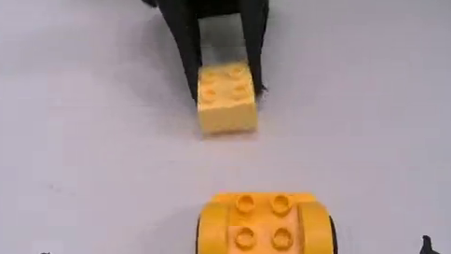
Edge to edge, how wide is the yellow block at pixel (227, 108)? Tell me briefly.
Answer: Around 0.032 m across.
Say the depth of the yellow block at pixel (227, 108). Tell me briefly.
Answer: Roughly 0.205 m from the viewpoint.
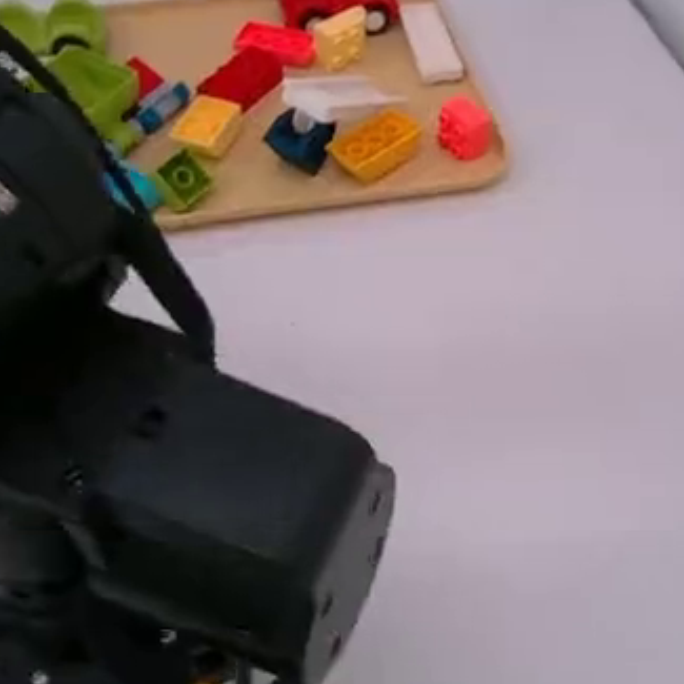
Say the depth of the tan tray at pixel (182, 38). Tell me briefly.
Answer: Roughly 0.672 m from the viewpoint.
